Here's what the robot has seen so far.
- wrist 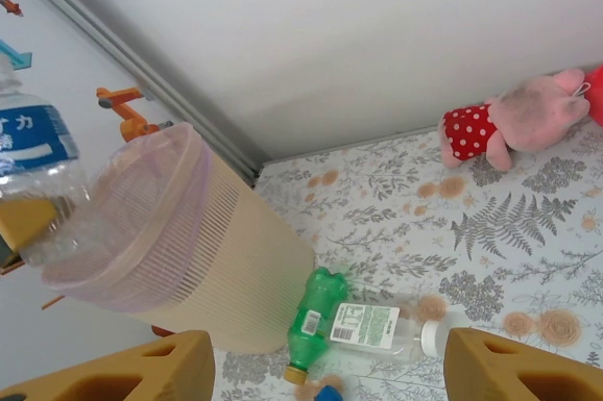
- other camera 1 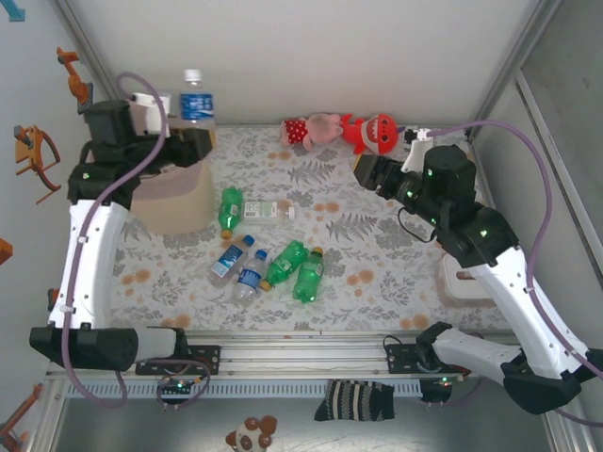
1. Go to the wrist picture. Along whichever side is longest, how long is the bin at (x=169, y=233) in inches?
Roughly 14.4 inches.
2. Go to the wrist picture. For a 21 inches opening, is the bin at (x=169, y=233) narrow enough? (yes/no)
Yes.
